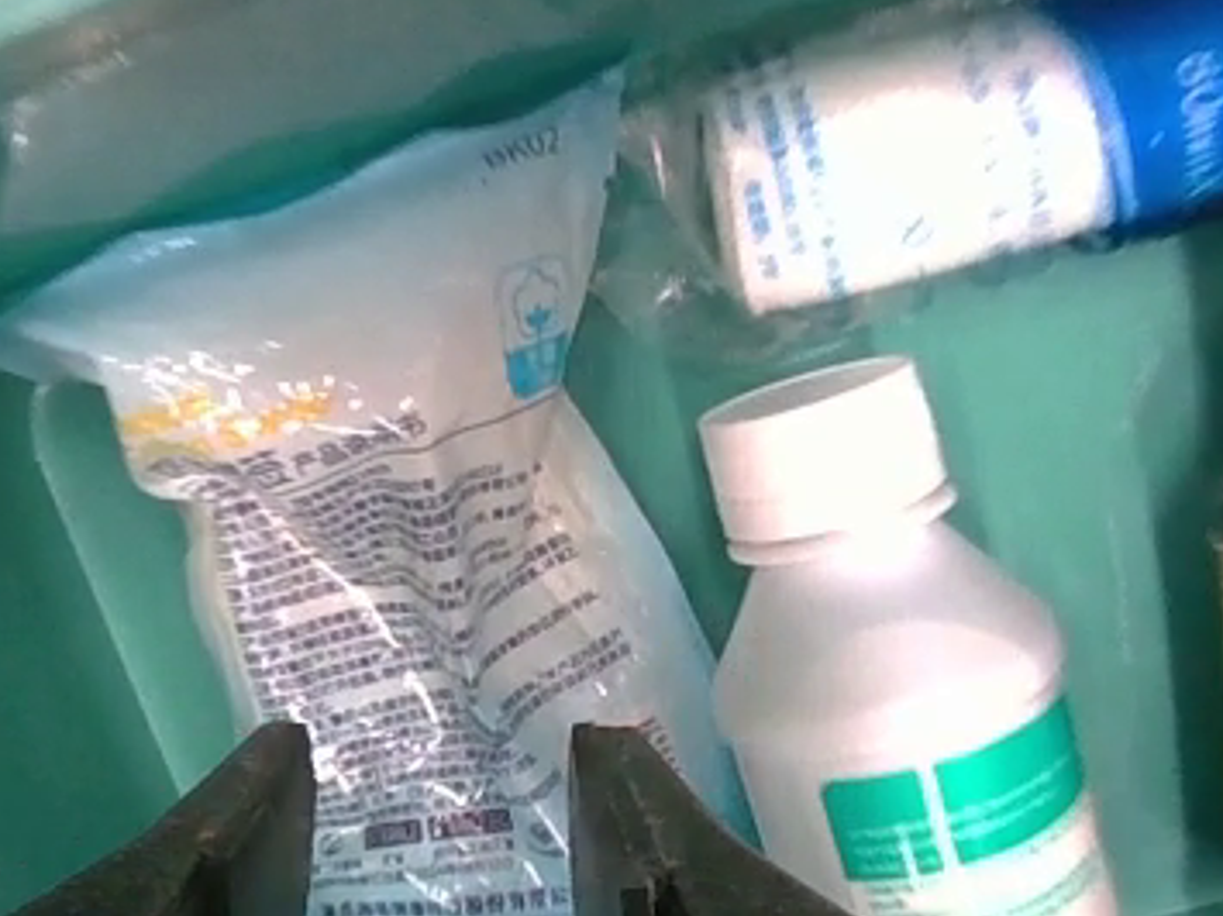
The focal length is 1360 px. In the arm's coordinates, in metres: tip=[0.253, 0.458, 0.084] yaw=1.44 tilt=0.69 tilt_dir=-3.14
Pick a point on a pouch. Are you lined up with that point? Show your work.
Pouch: at (428, 538)
Going straight down, the gripper lands at: (477, 658)
Gap right in the picture ≈ -0.005 m
Gap up in the picture ≈ 0.017 m
Picture right, in the arm's axes = (cos(yaw), sin(yaw)) = (cos(1.44), sin(1.44)) = (0.130, 0.991)
Picture up, in the arm's axes = (-sin(yaw), cos(yaw)) = (-0.991, 0.130)
Move = gap right * picture right + gap up * picture up = -0.005 * (0.130, 0.991) + 0.017 * (-0.991, 0.130) = (-0.017, -0.003) m
New position = tip + move = (0.253, 0.458) + (-0.017, -0.003) = (0.236, 0.455) m
Length of the move = sqrt((-0.017)^2 + (-0.003)^2) = 0.017 m
Lined up (within 0.02 m)? 0.017 < 0.02, so yes
